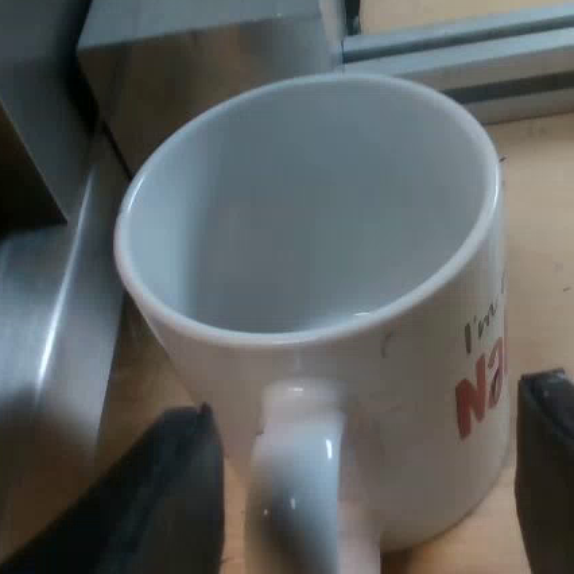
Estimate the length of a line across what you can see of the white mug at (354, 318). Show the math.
Physical size ≈ 12.1 cm
Endpoints: (254, 90), (446, 527)
Apparent size = √((446 − 254)² + (527 − 90)²) = 477 px
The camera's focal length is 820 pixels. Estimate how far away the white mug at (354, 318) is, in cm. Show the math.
Distance = focal length × physical size / apparent size = 820 × 12.1 / 477 = 20.8 cm
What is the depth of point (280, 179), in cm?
21.3
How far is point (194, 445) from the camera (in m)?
0.11
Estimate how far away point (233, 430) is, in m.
0.18
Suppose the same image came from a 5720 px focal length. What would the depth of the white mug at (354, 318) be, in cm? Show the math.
Distance = focal length × physical size / apparent size = 5720 × 12.1 / 477 = 145.1 cm
